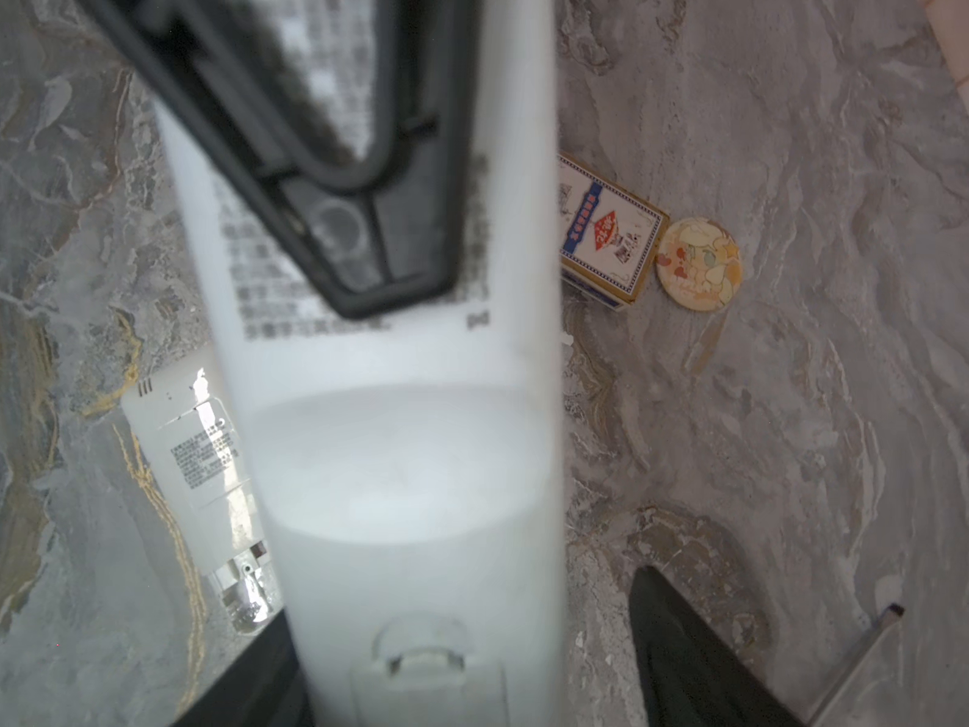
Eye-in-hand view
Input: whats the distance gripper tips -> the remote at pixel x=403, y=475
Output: About 5.6 centimeters.
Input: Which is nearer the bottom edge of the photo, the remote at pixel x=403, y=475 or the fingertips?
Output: The fingertips.
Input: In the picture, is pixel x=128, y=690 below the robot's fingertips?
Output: Yes.
